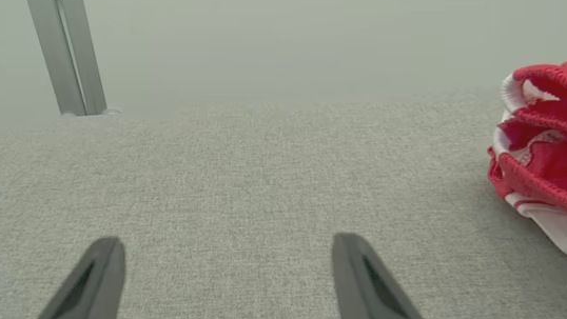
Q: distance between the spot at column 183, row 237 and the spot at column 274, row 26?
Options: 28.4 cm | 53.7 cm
53.7 cm
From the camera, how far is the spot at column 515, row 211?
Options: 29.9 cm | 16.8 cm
29.9 cm
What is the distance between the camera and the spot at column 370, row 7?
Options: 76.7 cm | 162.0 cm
76.7 cm
